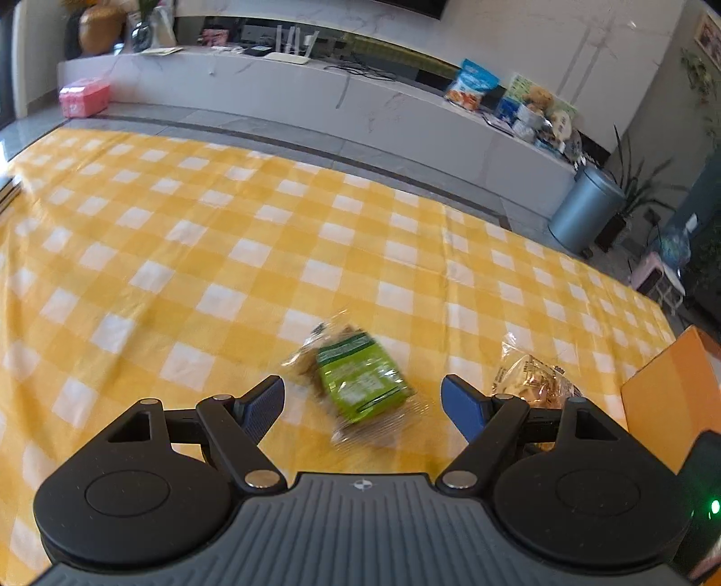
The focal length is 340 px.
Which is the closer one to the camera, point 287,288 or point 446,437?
point 446,437

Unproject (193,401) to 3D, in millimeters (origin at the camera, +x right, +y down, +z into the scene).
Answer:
(-99, 58, 175)

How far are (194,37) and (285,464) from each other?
2.108 meters

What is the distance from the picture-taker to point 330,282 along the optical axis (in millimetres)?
266

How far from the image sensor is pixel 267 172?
1.136ft

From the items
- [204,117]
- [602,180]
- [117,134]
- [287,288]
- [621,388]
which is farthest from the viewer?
[204,117]

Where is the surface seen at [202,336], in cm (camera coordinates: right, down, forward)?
(-10.6, 2.2, 20.4)

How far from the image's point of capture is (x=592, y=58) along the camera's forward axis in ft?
3.453

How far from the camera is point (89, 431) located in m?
0.138

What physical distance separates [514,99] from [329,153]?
3.132 ft

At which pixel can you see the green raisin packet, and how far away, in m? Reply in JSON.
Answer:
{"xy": [361, 379], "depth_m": 0.186}

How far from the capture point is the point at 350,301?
0.259 m

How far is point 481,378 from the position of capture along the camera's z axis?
24.4 cm

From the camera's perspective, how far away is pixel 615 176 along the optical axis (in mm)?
1476

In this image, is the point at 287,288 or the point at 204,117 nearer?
the point at 287,288

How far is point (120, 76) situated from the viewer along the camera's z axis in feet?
3.789

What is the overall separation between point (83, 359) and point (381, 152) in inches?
58.22

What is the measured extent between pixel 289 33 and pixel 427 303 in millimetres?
1645
